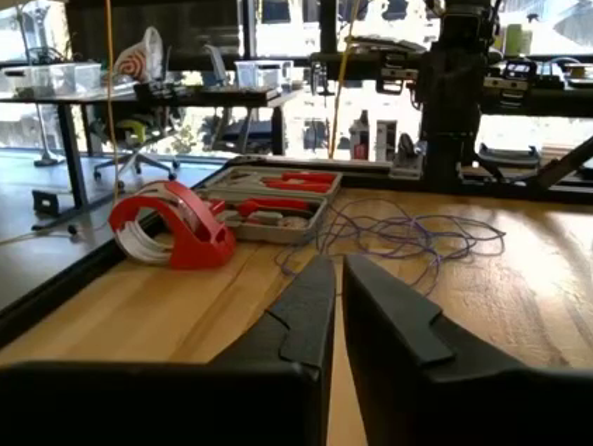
Which way, left or right, should the robot turn its wrist to bring the red tape dispenser to the middle of the picture? Answer: left
Suppose a robot must pull the red tape dispenser, not push it, so it ends up further off-centre in the image. Which side of the red tape dispenser should the gripper hold, left or right? Answer: left
